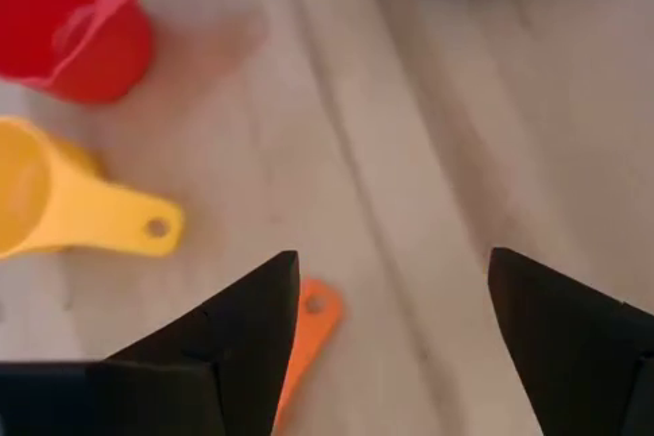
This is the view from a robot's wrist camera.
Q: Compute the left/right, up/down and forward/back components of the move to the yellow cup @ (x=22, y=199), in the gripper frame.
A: 0.208 m to the left, 0.033 m down and 0.142 m forward
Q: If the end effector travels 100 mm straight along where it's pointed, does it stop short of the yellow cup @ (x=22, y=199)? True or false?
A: True
